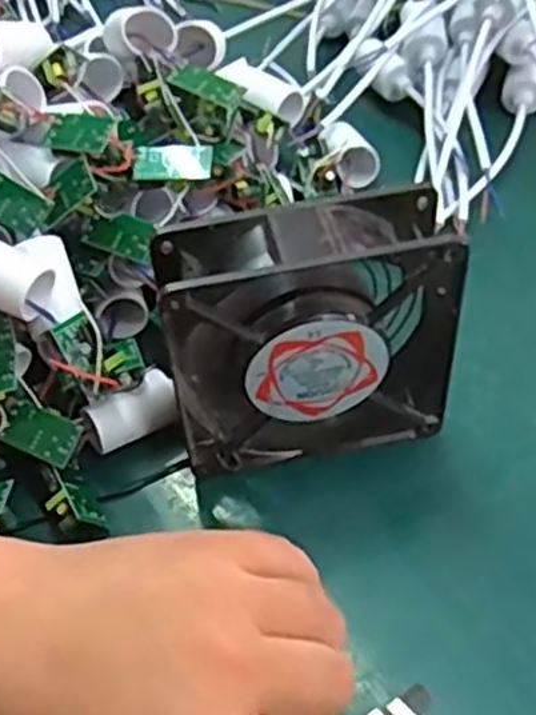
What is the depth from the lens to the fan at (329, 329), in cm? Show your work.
Edge pixels: (159, 312), (469, 257)
Real span across the line of sight ≈ 13.6 cm
Span in pixels = √((469 − 159)² + (312 − 257)²) = 315 px
Focal length ≈ 840 px
Distance = focal length × real span / span in pixels = 840 × 13.6 / 315 = 36.3 cm
